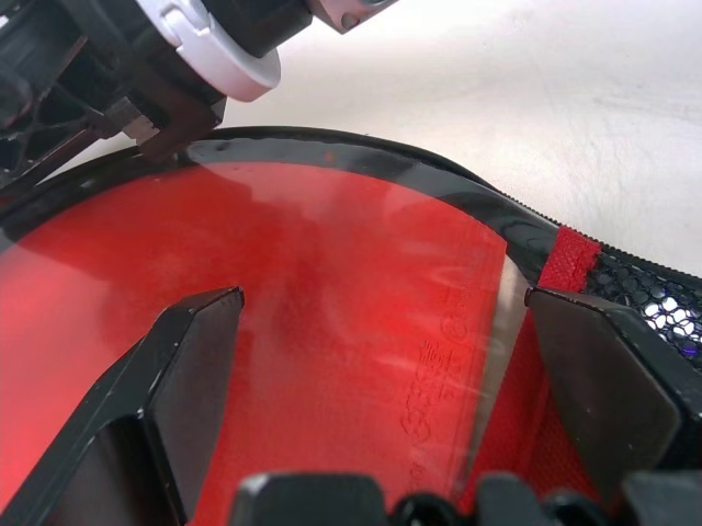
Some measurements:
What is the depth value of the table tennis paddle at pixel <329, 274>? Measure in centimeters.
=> About 12.3 centimeters.
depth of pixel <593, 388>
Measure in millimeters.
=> About 76 millimeters.
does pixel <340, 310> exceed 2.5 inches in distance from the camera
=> Yes.
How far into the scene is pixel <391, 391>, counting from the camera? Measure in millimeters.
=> About 102 millimeters.
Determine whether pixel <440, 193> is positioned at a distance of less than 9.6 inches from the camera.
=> Yes.
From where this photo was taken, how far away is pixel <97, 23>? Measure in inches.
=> About 3.6 inches.
